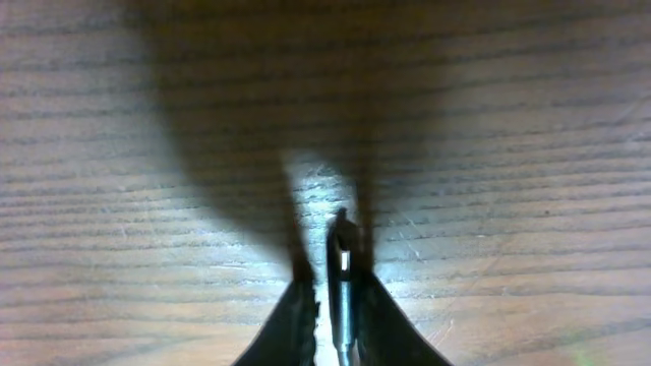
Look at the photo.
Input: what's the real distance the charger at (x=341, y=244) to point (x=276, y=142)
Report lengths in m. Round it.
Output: It's about 0.03 metres.
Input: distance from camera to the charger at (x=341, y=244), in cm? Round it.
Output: Estimated at 8 centimetres.
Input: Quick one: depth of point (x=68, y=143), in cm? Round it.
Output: I'd say 6 centimetres.
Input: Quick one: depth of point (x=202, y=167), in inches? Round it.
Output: It's roughly 3 inches from the lens.
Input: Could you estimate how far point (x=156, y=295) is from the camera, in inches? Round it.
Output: Approximately 4 inches.
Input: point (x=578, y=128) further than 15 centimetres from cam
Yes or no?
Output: No.
